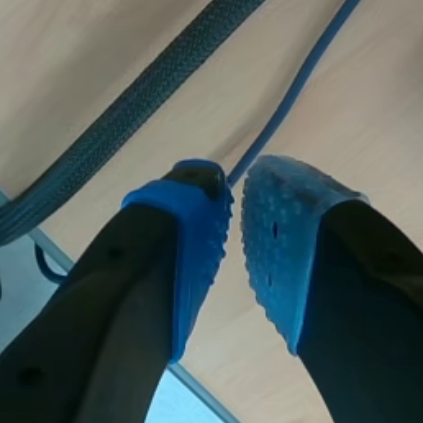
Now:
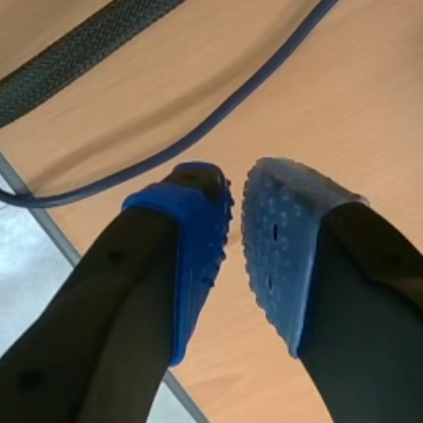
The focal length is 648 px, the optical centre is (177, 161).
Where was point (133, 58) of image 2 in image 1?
[152, 136]
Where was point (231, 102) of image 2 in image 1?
[246, 160]
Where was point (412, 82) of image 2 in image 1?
[408, 113]
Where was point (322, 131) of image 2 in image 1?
[335, 172]
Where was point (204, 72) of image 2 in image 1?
[217, 138]
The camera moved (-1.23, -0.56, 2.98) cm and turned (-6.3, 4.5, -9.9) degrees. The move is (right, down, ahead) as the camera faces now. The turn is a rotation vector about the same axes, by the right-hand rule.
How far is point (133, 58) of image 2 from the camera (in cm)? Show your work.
In image 1: (152, 136)
Lens distortion: small
With the camera's turn undone = (152, 136) rotated by (6.3, -4.5, 9.9) degrees = (111, 56)
Disparity in x = 111 - 133 = -22 px
Pixels from centre = 111 - 177 = -66 px
Depth = (focal length * move right - pixels from centre * move ahead) / disparity = (648 * (-1.23) - (-66) * 2.98) / (-22) = (-797.04 - (-196.68)) / (-22) = -600.36 / (-22) = 27.3 cm
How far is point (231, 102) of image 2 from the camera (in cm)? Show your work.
In image 1: (246, 160)
Lens distortion: small
With the camera's turn undone = (246, 160) rotated by (6.3, -4.5, 9.9) degrees = (201, 96)
Disparity in x = 201 - 231 = -30 px
Pixels from centre = 201 - 177 = 24 px
Depth = (focal length * move right - pixels from centre * move ahead) / disparity = (648 * (-1.23) - 24 * 2.98) / (-30) = (-797.04 - 71.52) / (-30) = -868.56 / (-30) = 29.0 cm
